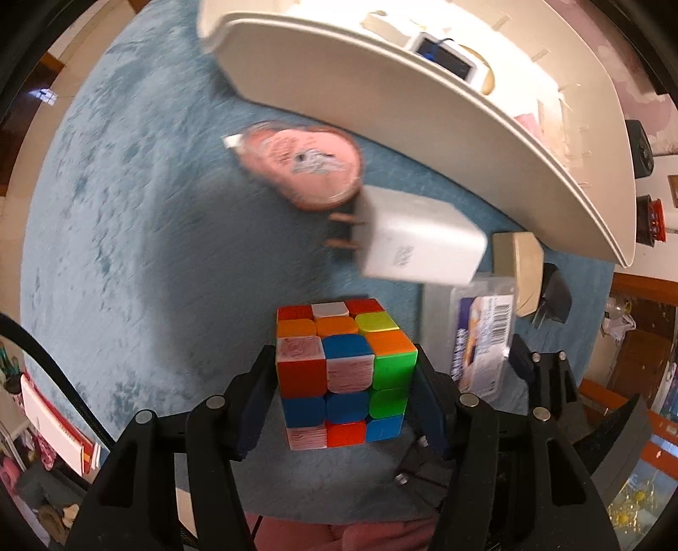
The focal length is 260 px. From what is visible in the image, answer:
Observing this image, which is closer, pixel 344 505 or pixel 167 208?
pixel 167 208

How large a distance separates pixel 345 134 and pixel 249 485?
0.27 meters

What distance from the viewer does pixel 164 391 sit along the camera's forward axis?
140 mm

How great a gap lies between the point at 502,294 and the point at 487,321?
0.02m

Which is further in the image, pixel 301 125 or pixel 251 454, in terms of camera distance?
pixel 251 454

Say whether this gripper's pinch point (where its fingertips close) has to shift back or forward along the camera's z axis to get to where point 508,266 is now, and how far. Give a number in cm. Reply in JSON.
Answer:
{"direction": "forward", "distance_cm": 2.7}

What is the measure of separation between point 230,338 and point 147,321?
60mm

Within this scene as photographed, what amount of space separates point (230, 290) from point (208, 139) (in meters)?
0.10

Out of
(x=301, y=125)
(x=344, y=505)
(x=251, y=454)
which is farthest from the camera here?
(x=344, y=505)

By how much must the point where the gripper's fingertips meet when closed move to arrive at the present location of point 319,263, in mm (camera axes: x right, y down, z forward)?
(-11, -46, 18)

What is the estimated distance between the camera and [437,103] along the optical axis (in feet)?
0.26

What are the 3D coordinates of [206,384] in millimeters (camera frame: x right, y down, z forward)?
(-87, 66, 145)

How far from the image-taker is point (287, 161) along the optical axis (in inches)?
4.92

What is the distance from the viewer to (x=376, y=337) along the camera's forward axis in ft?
0.34

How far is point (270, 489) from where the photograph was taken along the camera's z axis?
16.4 cm

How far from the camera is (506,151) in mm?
90

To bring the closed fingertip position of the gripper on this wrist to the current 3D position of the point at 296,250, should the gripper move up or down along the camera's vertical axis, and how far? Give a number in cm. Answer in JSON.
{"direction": "up", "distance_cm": 5.3}

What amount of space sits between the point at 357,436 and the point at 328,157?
13.9 cm

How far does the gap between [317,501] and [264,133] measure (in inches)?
11.26

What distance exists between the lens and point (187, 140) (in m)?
0.12

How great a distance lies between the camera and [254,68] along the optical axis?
87mm

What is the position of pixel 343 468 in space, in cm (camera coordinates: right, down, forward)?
(0.3, 15.0, 17.2)

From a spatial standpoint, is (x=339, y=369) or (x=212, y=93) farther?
(x=212, y=93)

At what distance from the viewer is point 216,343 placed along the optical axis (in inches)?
5.66

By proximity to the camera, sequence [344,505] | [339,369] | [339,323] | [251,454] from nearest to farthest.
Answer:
[339,369] → [339,323] → [251,454] → [344,505]

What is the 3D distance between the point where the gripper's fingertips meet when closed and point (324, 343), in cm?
3.4

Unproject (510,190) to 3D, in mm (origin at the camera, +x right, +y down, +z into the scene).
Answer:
(103, -56, 124)
